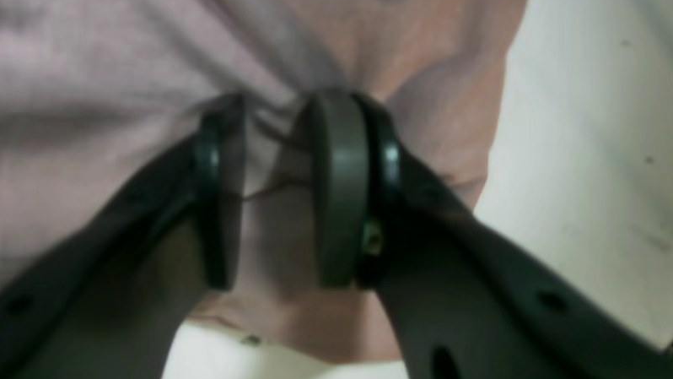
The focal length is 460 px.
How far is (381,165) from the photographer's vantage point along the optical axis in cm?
8.9

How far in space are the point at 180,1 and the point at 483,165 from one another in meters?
0.092

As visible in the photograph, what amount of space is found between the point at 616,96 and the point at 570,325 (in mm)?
93

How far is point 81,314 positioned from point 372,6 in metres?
0.095

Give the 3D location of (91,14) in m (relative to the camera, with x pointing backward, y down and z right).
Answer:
(-0.105, -0.043, -0.061)

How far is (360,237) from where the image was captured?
0.302 ft

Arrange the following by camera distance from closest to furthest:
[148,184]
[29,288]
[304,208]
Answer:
[29,288]
[148,184]
[304,208]

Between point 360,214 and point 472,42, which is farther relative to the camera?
point 472,42

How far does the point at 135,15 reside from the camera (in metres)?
0.105

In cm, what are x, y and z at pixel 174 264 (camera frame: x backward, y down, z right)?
(-8.5, 1.4, -3.0)

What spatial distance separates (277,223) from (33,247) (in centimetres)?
6.5

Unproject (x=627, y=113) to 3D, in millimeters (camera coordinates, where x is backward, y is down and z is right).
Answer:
(-131, -21, 79)

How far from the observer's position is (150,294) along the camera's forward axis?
78mm

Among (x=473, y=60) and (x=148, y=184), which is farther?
(x=473, y=60)

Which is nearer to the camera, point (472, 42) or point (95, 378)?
point (95, 378)

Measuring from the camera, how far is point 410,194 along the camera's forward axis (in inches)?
3.36

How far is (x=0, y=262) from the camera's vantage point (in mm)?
117

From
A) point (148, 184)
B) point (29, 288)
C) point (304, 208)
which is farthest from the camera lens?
point (304, 208)

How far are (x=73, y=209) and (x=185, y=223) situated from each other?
0.168 feet

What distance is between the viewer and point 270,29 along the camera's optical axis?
10.9cm

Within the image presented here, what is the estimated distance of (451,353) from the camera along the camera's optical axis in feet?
0.255

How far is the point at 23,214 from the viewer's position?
0.114 metres

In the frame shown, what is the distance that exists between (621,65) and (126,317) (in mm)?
133
